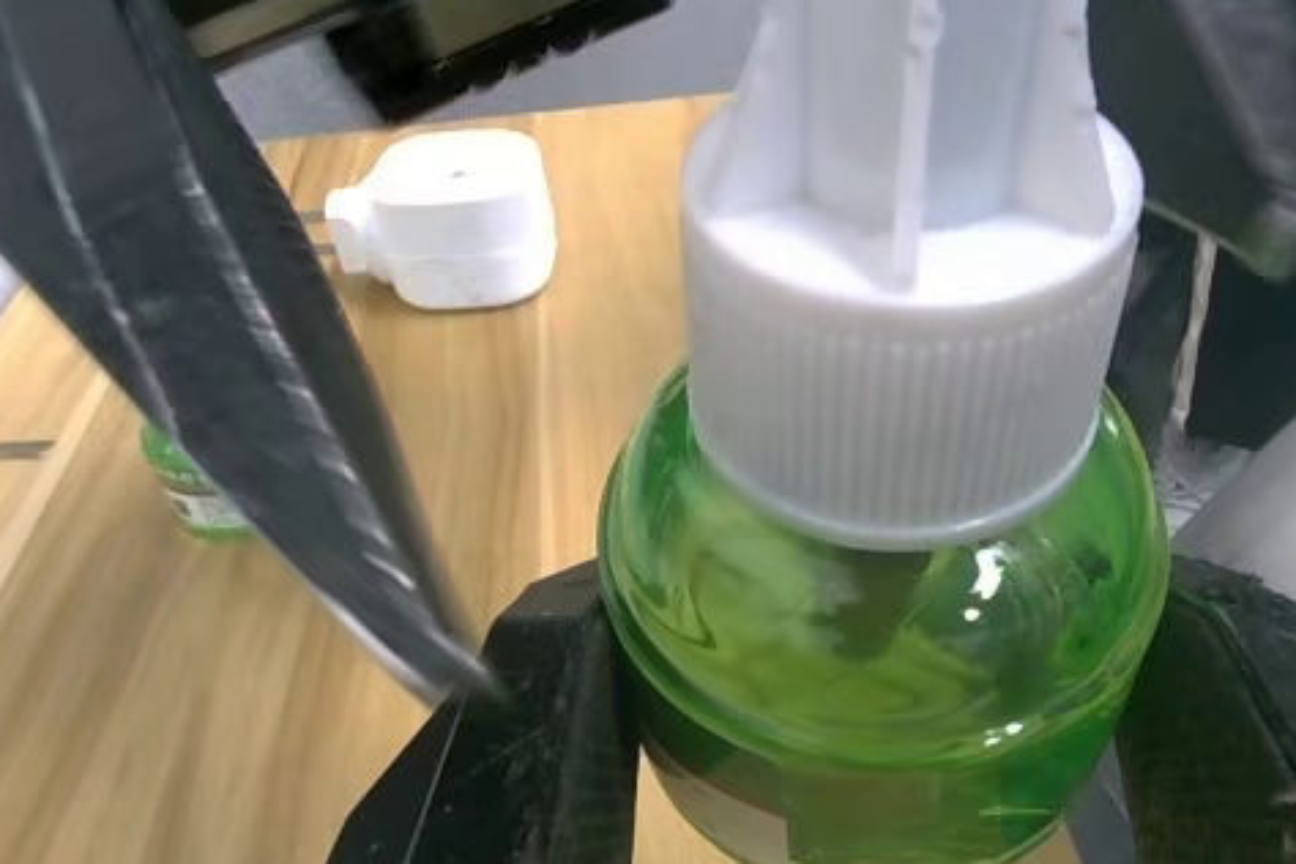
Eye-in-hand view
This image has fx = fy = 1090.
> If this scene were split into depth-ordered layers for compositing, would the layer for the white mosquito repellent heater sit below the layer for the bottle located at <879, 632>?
yes
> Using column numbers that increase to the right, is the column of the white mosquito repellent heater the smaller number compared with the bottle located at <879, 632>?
yes
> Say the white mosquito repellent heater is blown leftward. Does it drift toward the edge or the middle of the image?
the edge
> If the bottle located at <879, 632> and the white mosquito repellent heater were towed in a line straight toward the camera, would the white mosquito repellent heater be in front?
no
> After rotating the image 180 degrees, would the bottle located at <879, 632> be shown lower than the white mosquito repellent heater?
no
